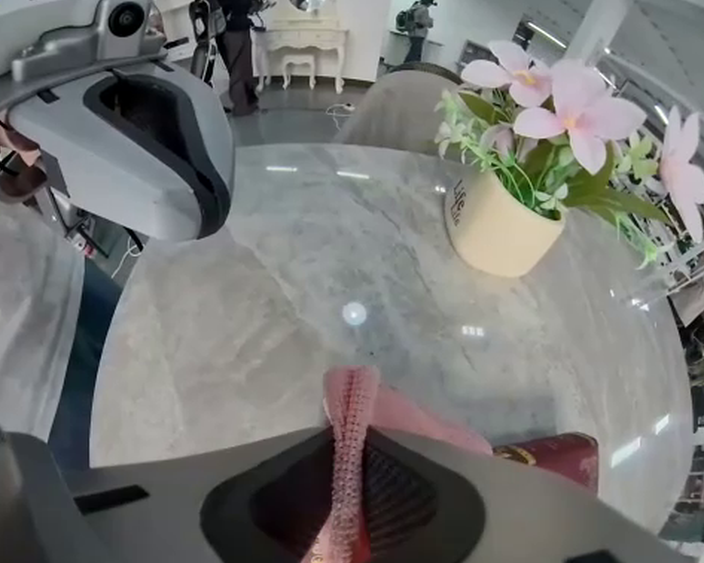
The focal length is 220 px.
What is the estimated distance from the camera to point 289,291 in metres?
0.176

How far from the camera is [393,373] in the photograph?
153mm

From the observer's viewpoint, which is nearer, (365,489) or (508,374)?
(365,489)

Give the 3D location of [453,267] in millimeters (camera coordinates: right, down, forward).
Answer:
(98, -15, 209)

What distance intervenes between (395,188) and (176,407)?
0.299 meters

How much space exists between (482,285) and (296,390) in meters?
0.193

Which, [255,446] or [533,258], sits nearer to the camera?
[255,446]

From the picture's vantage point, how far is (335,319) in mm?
169

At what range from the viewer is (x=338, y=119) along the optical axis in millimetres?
2029

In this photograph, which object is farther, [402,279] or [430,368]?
[402,279]

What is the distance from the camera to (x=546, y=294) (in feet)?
0.699

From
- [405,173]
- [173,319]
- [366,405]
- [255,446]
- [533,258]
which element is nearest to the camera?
[255,446]

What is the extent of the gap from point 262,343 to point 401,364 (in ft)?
0.340

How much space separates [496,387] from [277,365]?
176mm

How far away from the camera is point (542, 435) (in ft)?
0.439

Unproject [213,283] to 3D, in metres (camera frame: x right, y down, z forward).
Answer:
(-0.116, -0.001, 0.172)

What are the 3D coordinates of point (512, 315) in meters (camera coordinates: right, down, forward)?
(0.158, 0.029, 0.192)

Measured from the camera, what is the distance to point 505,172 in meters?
0.156

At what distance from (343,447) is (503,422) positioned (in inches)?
5.84

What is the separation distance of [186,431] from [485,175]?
0.308 meters

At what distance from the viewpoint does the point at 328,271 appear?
18.9 cm

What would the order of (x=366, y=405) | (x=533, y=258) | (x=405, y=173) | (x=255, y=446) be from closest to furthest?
1. (x=255, y=446)
2. (x=366, y=405)
3. (x=533, y=258)
4. (x=405, y=173)

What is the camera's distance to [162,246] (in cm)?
18.5
